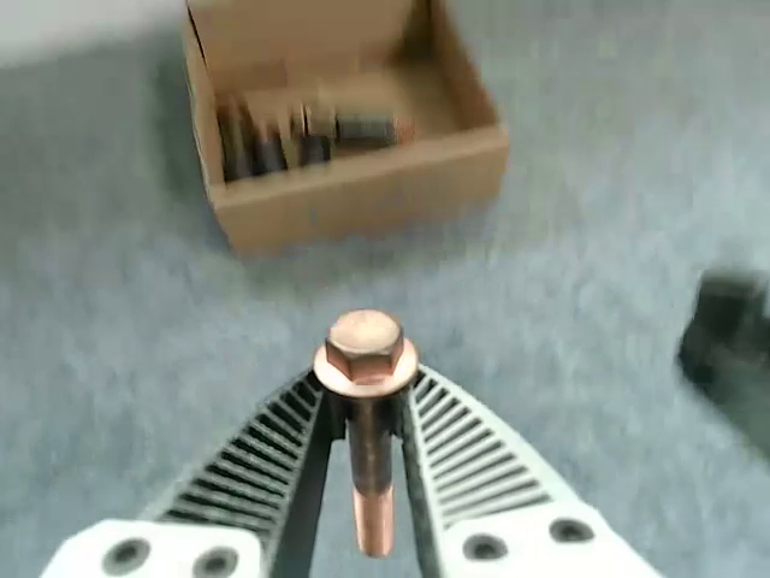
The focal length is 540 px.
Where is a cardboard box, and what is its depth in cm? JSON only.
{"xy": [369, 54], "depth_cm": 36.7}
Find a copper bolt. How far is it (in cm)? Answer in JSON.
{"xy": [365, 361], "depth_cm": 10.6}
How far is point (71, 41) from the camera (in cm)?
38.6
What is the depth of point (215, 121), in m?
0.330
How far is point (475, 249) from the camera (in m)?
0.306
